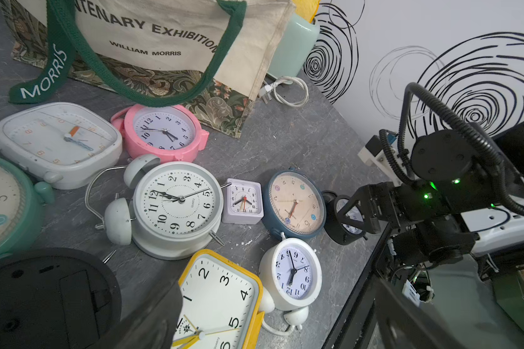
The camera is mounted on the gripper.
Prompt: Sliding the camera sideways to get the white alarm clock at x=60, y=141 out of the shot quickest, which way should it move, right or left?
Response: right

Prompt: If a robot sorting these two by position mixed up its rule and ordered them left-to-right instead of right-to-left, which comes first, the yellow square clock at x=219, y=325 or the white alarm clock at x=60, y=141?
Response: the white alarm clock

